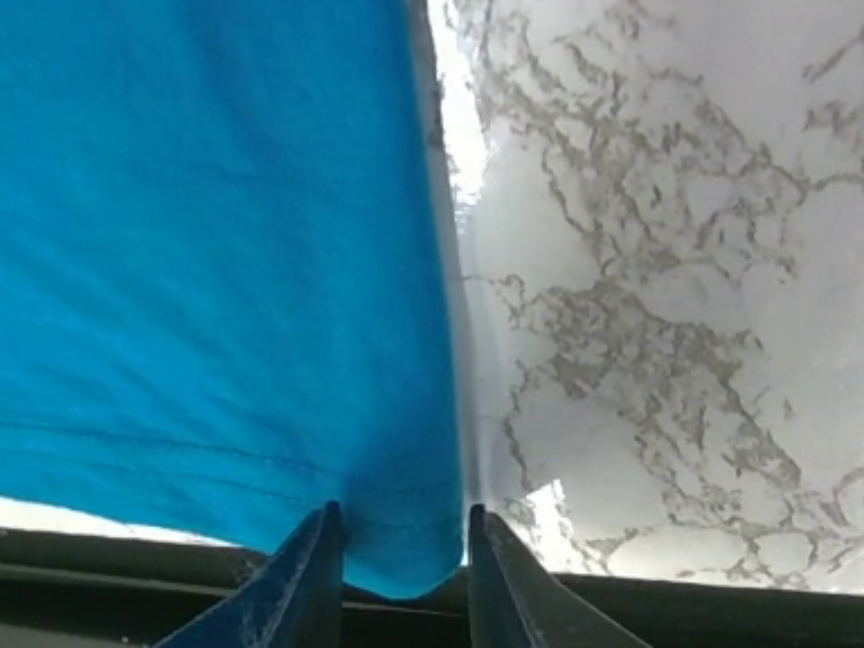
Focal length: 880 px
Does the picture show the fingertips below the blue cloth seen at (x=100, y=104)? yes
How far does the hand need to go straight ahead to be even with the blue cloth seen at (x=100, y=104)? 0.036 metres
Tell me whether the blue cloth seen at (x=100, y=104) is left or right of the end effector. left
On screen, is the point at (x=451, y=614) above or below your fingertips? below
